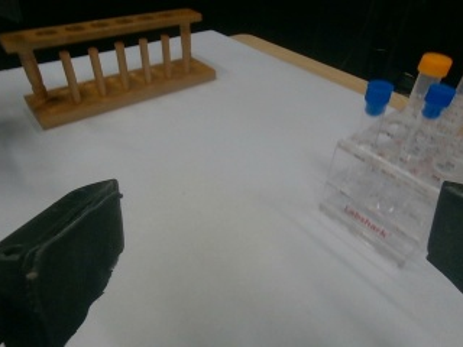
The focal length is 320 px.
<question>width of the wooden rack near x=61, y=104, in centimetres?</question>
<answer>10.5</answer>
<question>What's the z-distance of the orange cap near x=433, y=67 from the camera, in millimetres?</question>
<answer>234</answer>
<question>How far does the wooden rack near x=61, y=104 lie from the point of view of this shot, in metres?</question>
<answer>0.365</answer>
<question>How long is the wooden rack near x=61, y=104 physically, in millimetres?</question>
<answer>204</answer>
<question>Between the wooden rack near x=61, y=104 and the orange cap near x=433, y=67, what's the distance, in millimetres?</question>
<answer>377</answer>
